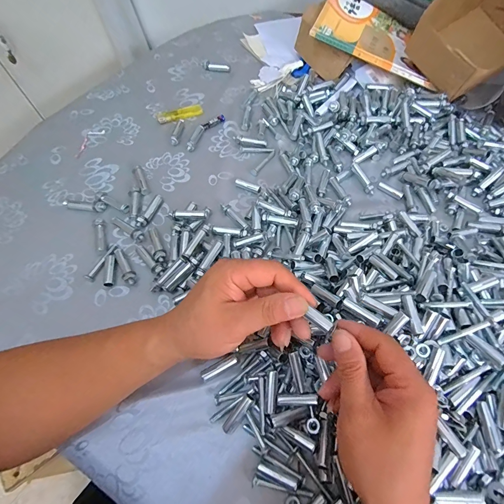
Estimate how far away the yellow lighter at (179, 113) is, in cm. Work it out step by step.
Edges: (156, 119), (202, 109)
Physical size ≈ 8.1 cm
Size in pixels = √((202 − 156)² + (119 − 109)²) = 47 px
Focal length ≈ 310 px
Depth = focal length × physical size ÷ size in pixels = 310 × 8.1 ÷ 47 = 53.4 cm
